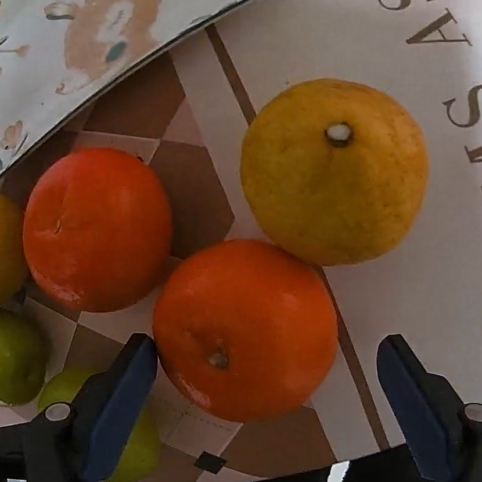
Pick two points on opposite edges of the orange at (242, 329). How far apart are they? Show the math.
True size ≈ 5.8 cm
Opposite edges: (165, 284), (324, 377)
Size in pixels = √((324 - 165)² + (377 - 284)²) = 184 px
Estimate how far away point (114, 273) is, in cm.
11.3
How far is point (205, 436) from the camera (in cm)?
15.4
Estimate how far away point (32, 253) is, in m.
0.111
